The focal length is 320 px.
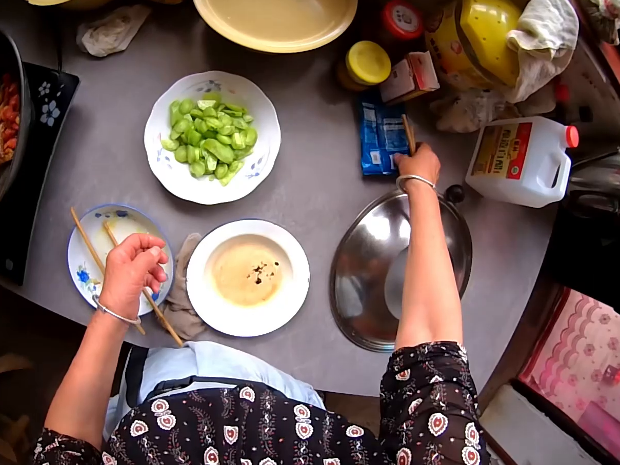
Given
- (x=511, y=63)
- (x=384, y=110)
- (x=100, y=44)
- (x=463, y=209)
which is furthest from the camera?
(x=463, y=209)

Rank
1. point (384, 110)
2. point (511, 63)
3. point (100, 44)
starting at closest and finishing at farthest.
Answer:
point (511, 63) → point (100, 44) → point (384, 110)

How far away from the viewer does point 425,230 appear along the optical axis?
394 mm

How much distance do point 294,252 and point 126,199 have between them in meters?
0.287

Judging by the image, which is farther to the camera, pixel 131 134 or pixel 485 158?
pixel 485 158

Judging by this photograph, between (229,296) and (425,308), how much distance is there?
1.030 ft

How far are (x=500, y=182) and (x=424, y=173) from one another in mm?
189

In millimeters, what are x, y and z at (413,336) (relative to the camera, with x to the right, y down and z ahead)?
(120, 117, 335)

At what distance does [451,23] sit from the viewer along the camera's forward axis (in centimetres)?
33.2

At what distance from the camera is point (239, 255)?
19.76 inches

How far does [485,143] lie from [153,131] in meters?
0.608

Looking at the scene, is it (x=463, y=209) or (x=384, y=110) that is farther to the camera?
(x=463, y=209)

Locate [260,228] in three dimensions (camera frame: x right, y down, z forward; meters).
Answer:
(-0.078, -0.006, 0.495)

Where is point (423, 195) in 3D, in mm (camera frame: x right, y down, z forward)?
(157, -51, 417)

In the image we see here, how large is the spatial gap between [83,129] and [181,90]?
7.35 inches

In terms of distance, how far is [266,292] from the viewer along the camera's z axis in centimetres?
52.6

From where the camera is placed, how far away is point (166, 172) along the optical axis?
1.395 ft

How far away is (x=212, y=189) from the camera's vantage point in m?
0.447

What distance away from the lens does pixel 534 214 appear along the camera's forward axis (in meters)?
0.687

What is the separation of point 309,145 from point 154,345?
0.446 metres

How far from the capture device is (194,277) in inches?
18.35

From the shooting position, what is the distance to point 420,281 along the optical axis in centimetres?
36.6

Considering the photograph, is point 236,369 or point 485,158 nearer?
point 236,369
